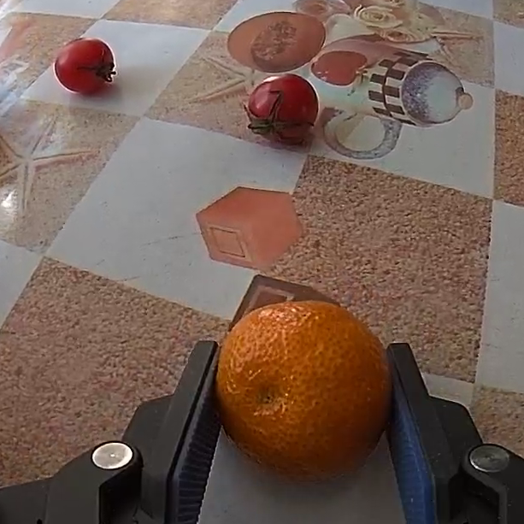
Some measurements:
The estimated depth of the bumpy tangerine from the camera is 0.095 metres.
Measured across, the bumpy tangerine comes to 0.035 metres.
